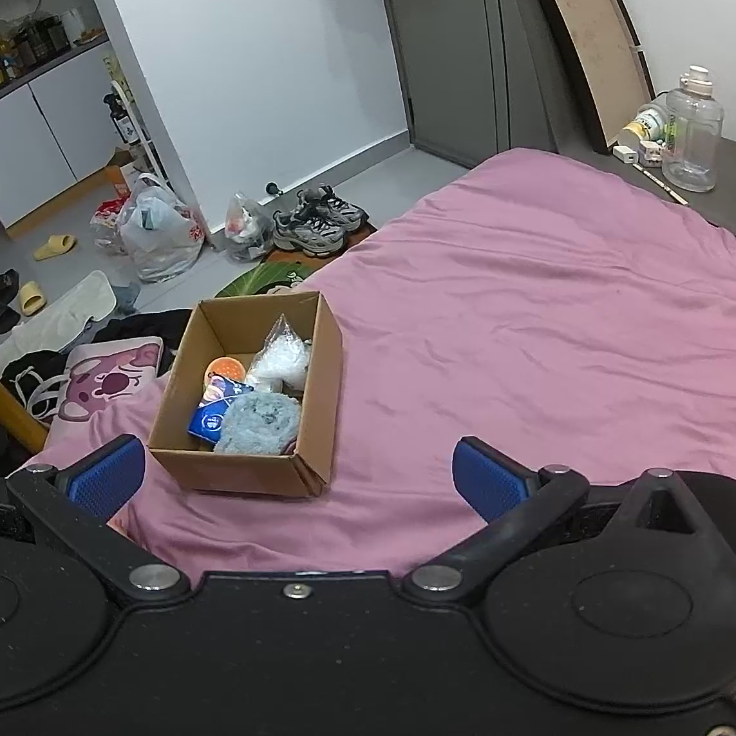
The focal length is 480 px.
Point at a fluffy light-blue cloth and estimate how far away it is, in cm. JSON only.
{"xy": [261, 420], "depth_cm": 44.4}
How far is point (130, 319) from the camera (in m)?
1.32
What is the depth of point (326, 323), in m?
0.50
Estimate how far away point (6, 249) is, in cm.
215.2
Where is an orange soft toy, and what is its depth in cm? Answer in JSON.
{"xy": [222, 368], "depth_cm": 53.8}
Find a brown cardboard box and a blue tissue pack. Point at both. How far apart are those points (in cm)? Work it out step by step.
Brown cardboard box: pixel (241, 469), depth ≈ 41.4 cm
Blue tissue pack: pixel (209, 417), depth ≈ 49.1 cm
Difference across the image ≈ 5.3 cm
Depth difference = 49.1 - 41.4 = 7.7 cm
Distance = √(difference across the image² + depth difference²) = √(5.3² + 7.7²) = 9.3 cm
